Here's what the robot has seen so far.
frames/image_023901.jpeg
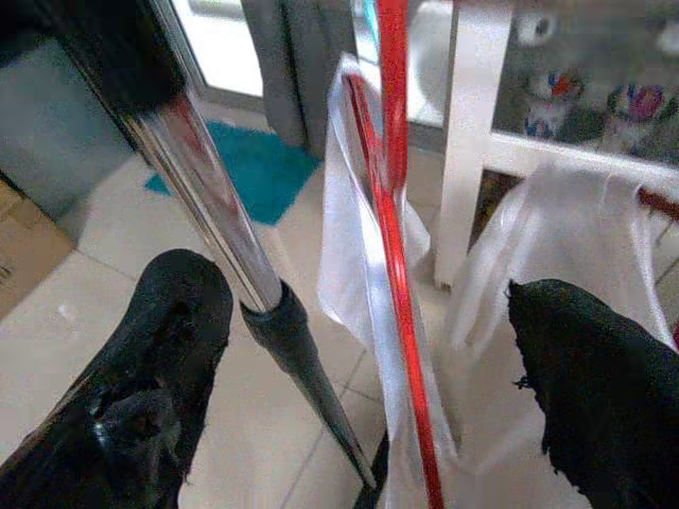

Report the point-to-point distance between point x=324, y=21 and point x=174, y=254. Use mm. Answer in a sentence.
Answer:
I get 884 mm.
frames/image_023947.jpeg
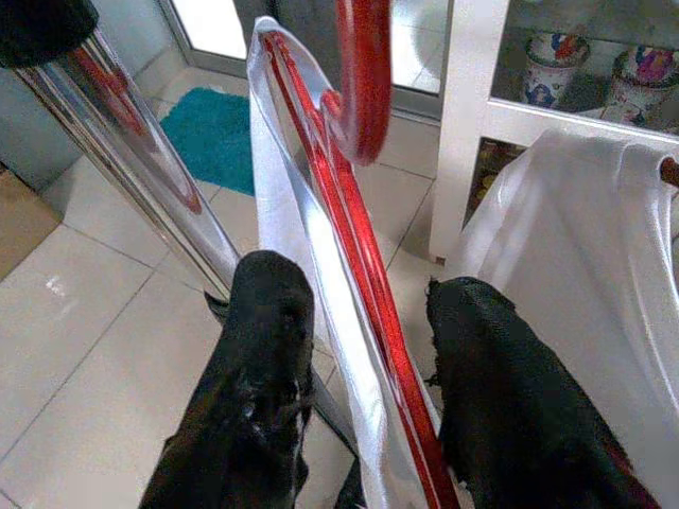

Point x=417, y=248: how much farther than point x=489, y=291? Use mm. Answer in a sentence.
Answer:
Point x=417, y=248 sits 926 mm further back.
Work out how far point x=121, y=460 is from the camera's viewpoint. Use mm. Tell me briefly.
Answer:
846 mm or so.
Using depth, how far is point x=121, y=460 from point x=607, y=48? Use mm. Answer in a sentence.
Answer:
That's roughly 1124 mm.
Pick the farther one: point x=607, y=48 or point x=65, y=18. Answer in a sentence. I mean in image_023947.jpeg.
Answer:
My answer is point x=607, y=48.
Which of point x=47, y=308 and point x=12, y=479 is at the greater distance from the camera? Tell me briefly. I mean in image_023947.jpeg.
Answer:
Looks like point x=47, y=308.
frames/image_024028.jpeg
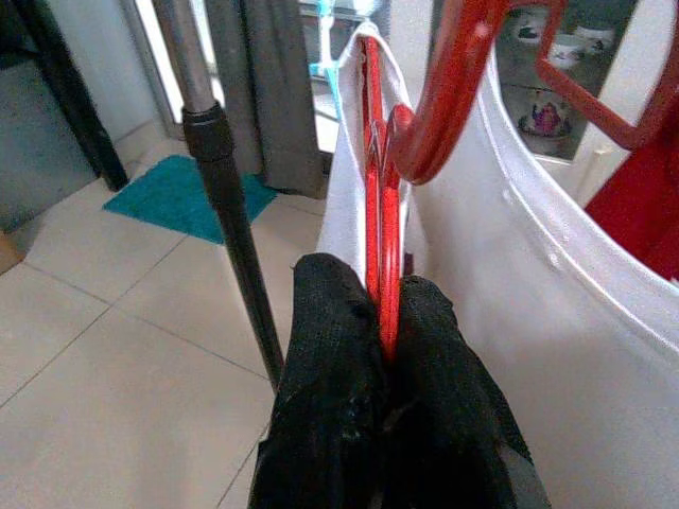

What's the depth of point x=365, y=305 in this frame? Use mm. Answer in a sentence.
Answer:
Point x=365, y=305 sits about 72 mm away.
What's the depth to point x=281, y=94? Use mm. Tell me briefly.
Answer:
1050 mm.
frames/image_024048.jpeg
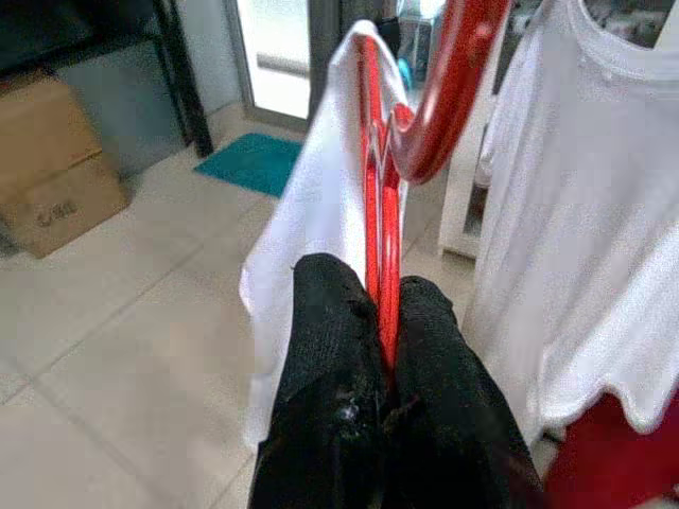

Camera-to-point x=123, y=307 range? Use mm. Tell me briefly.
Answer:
Close to 1103 mm.
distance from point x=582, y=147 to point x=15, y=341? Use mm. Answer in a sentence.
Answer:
The distance is about 1245 mm.
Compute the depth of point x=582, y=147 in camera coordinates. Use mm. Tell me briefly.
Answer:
About 387 mm from the camera.
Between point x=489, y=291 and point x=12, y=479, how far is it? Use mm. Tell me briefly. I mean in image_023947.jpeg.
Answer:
Straight line: 1130 mm.
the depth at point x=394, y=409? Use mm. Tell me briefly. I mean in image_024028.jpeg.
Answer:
Around 63 mm.
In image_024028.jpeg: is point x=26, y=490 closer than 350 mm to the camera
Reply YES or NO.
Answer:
NO.
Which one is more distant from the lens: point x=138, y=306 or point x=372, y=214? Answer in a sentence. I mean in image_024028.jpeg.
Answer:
Point x=138, y=306 is further.
